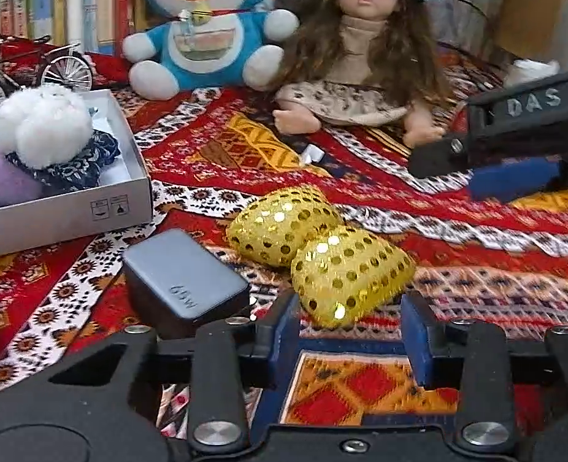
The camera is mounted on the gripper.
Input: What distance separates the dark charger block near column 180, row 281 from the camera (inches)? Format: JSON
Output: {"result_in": 8.8}
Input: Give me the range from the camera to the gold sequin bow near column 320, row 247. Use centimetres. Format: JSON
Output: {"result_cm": 26.2}
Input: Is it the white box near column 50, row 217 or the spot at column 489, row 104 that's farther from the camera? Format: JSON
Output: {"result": "white box near column 50, row 217"}
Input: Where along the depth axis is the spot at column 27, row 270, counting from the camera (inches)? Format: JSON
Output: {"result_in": 10.5}
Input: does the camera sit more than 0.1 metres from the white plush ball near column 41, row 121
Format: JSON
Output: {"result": true}
